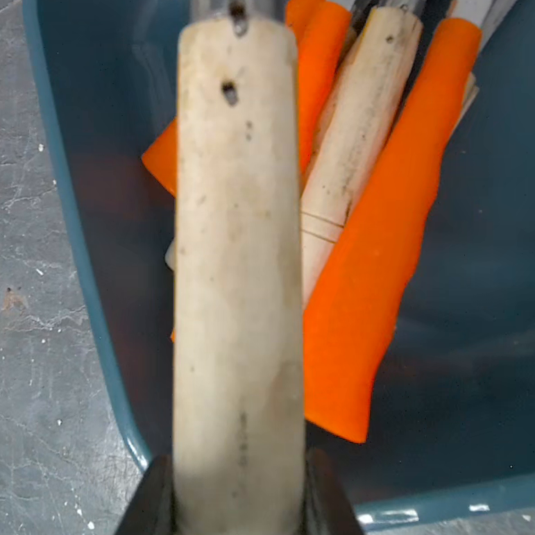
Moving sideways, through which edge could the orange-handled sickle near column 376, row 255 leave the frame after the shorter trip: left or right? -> right
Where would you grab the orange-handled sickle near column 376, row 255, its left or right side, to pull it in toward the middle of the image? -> left
